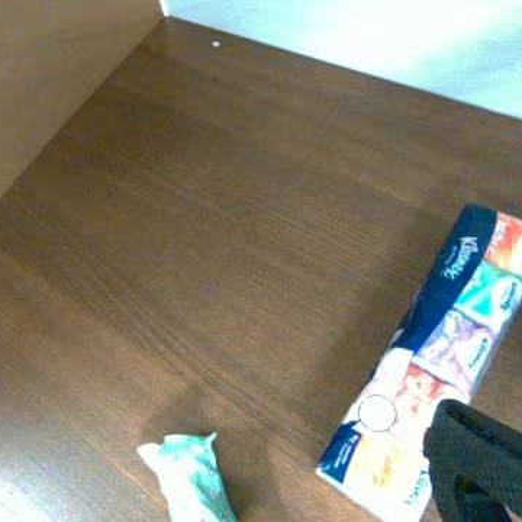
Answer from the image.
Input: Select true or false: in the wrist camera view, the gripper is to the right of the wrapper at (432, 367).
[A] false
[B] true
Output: [A] false
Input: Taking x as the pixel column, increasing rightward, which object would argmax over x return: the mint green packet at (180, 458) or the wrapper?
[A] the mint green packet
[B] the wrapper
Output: [B] the wrapper
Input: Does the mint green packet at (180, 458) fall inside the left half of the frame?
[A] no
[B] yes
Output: [B] yes
